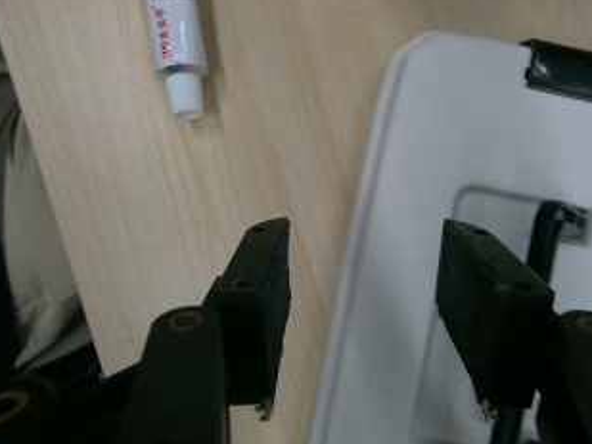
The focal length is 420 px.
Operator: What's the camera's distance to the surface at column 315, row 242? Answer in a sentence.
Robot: That's 19.5 cm.
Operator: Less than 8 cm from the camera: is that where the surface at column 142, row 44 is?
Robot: no
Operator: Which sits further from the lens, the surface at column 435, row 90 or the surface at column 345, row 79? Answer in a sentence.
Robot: That's the surface at column 345, row 79.
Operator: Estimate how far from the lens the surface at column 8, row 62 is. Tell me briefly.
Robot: 19.9 cm, roughly.
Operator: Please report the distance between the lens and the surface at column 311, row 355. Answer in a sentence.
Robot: I'd estimate 19.6 cm.
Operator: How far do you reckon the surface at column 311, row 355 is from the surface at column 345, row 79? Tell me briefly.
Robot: Around 13.1 cm.
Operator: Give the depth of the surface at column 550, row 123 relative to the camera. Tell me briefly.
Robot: Estimated at 16.7 cm.
